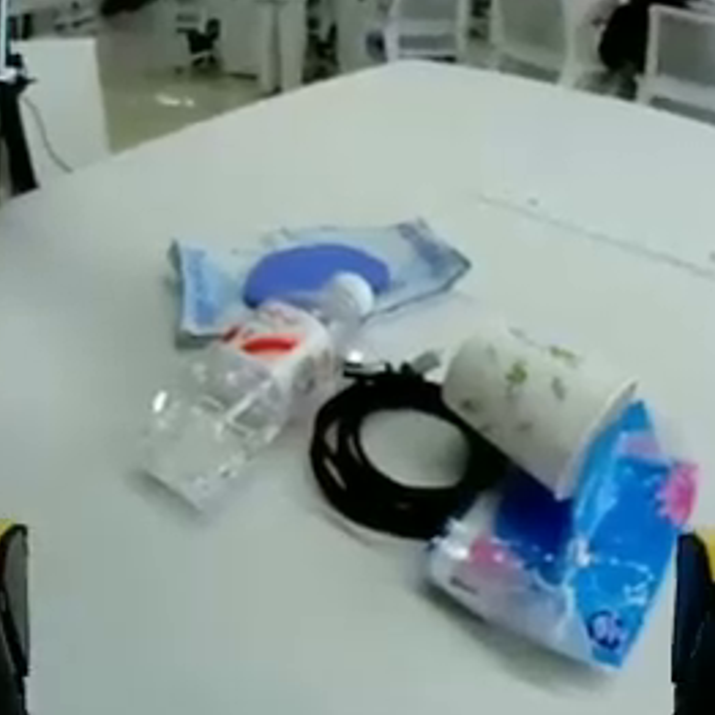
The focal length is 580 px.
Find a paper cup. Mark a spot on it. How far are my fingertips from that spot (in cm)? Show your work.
Where the fingertips would meet: pixel (385, 517), depth ≈ 12.8 cm
Paper cup: pixel (538, 397), depth ≈ 24.5 cm
Forward = object depth - fingertip depth = 24.5 - 12.8 = 11.7 cm
Right of the fingertips ≈ 7.9 cm
Down from the fingertips ≈ -0.4 cm
Straight-line distance = √(forward² + right² + down²) = √(11.7² + 7.9² + (-0.4)²) = 14.1 cm
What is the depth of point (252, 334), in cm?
31.0
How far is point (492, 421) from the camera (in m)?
0.262
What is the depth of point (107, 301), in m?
0.436
